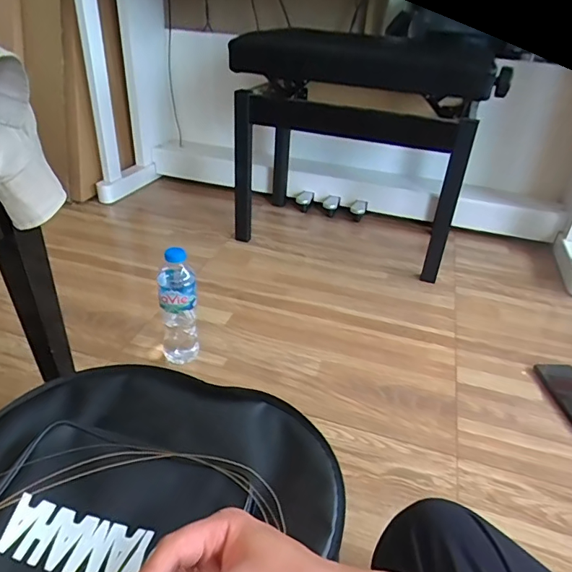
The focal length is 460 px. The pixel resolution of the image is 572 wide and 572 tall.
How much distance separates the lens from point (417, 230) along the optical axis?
1.375m

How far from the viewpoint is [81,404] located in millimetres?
580

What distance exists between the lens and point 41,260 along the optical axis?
57.6 cm

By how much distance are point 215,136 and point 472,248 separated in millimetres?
873

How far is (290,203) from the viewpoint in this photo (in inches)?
57.61

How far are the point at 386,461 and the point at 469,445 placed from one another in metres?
0.136

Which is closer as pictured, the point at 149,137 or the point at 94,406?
the point at 94,406

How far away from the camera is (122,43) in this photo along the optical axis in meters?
1.408

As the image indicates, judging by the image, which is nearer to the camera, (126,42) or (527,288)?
(527,288)

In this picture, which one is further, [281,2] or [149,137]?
[149,137]

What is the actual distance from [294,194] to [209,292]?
23.19 inches

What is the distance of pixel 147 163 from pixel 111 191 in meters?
0.212

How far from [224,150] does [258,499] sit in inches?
46.42

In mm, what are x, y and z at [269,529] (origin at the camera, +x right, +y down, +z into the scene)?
(-11, 153, 290)

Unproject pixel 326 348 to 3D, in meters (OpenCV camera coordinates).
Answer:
(0.079, 0.120, 0.885)

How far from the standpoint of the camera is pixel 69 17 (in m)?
1.217

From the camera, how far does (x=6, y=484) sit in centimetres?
45.9

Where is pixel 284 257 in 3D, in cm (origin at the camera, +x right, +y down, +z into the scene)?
(-0.3, -7.5, 120.3)

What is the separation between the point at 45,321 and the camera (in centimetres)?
61.3

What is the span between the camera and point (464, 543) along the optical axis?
0.414 metres

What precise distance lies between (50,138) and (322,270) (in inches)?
35.73

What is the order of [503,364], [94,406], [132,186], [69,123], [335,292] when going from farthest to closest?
[132,186] → [69,123] → [335,292] → [503,364] → [94,406]

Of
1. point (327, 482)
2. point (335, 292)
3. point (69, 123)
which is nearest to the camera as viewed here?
point (327, 482)
